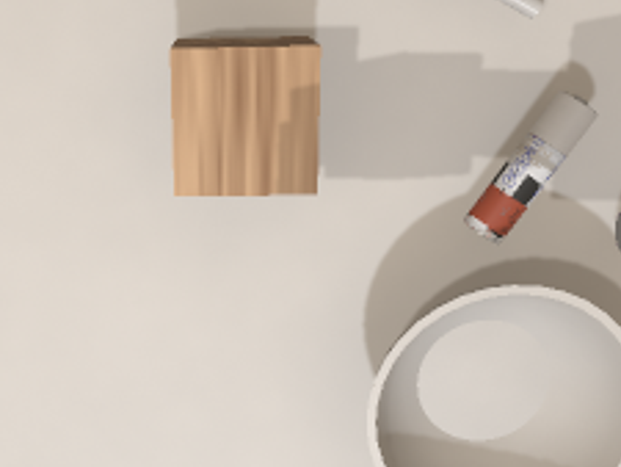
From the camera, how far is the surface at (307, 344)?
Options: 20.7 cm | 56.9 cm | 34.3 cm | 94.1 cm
34.3 cm
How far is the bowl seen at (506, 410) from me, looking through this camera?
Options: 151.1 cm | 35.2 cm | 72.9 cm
35.2 cm
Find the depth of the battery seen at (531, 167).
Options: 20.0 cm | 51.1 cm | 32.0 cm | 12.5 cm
32.0 cm
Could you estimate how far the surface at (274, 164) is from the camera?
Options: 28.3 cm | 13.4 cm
28.3 cm
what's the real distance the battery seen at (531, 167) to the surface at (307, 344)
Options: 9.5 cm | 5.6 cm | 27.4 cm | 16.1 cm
9.5 cm
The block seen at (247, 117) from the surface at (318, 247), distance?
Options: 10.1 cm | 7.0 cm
7.0 cm
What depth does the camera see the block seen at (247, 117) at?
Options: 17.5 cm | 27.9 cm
27.9 cm
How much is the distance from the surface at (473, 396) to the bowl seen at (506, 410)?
1.3 cm
